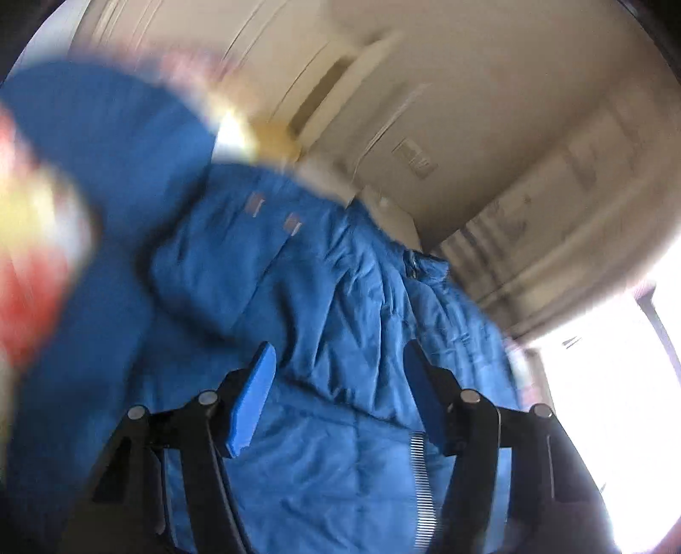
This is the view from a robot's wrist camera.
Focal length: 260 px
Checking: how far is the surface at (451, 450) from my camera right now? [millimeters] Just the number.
61
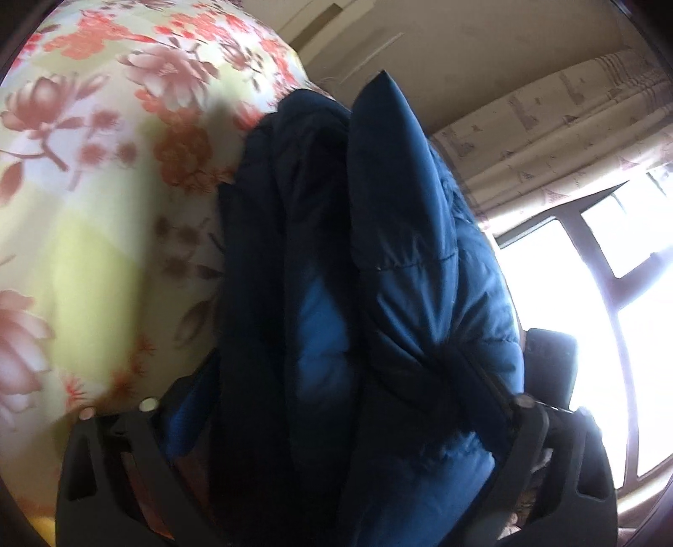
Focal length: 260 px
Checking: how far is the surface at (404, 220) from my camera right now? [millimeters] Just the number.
82
